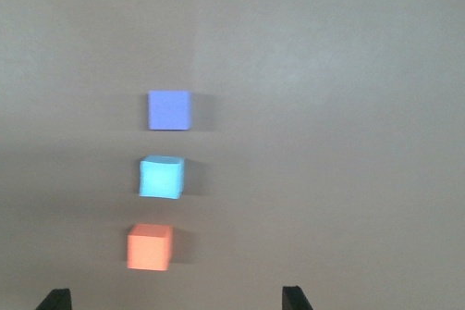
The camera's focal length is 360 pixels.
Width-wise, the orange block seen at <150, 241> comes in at 7.4 centimetres.
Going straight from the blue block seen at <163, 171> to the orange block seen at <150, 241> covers 12.3 centimetres.
